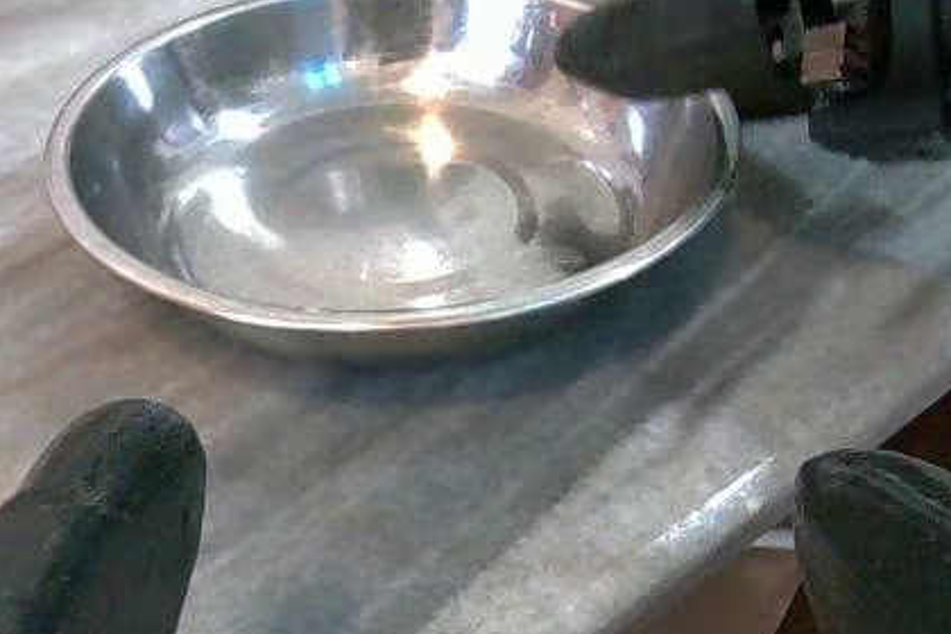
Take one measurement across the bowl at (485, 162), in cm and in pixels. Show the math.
Real size: about 14.5 cm
Edge pixels: (48, 192), (740, 145)
Apparent size = sqrt((740 - 48)^2 + (192 - 145)^2) = 694 px
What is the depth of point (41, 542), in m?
0.07
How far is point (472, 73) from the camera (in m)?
0.26
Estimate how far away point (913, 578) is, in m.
0.08
